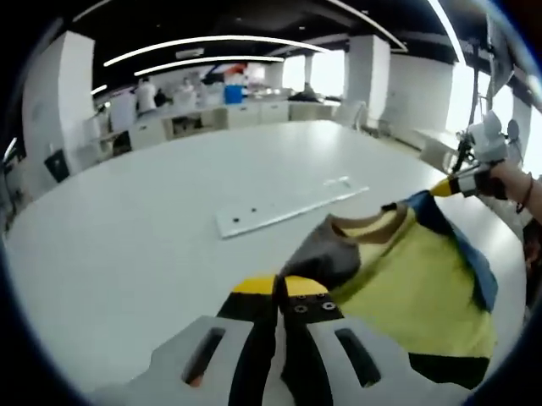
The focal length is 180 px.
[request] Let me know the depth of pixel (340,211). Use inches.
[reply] 11.0
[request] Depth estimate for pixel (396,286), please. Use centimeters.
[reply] 15.4
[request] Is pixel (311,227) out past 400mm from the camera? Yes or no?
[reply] no
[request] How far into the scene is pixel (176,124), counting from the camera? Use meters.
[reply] 3.277
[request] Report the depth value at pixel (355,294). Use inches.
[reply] 5.9
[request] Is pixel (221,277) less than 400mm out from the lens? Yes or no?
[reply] yes
